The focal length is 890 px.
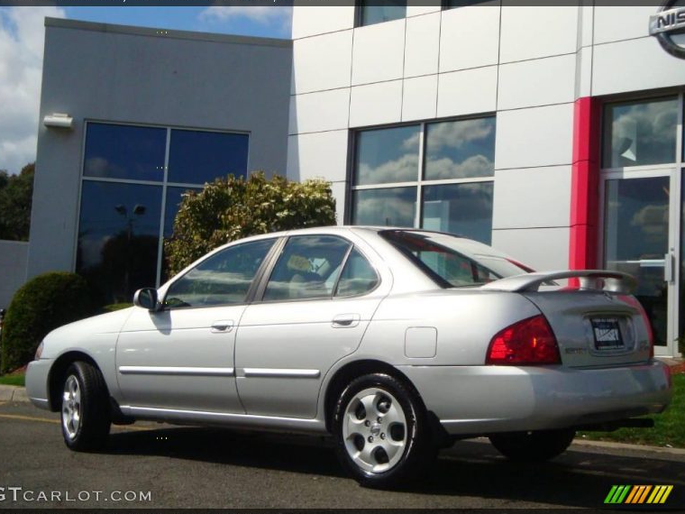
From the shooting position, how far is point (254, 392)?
5.58 m

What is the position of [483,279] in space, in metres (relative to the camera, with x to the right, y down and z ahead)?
(0.86, 0.13, 5.40)

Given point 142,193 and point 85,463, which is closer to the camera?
point 85,463

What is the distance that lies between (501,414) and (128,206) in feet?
46.2

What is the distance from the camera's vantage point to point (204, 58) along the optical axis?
57.4 ft

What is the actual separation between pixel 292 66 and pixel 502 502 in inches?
488

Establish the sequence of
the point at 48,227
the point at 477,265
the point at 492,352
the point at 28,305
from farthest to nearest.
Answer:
1. the point at 48,227
2. the point at 28,305
3. the point at 477,265
4. the point at 492,352

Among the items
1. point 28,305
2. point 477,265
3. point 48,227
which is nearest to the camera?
point 477,265

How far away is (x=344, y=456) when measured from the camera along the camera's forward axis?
5.07m

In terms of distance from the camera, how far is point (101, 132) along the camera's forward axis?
17.5 m

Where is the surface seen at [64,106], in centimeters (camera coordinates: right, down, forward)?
(-544, -293, 1730)

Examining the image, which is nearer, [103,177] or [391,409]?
[391,409]

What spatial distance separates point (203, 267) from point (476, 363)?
2.52m

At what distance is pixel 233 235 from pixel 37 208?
733 centimetres

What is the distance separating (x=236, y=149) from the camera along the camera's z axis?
17722 millimetres

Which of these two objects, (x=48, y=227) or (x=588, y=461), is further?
(x=48, y=227)

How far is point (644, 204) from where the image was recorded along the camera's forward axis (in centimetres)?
1181

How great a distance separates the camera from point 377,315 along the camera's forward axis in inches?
199

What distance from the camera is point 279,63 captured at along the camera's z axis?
57.7 feet

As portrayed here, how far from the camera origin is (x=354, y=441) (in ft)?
16.6

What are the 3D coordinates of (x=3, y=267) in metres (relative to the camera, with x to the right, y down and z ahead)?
(-14.70, 0.45, 38.29)

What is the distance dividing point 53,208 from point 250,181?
22.2ft

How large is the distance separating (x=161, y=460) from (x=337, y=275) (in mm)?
1956
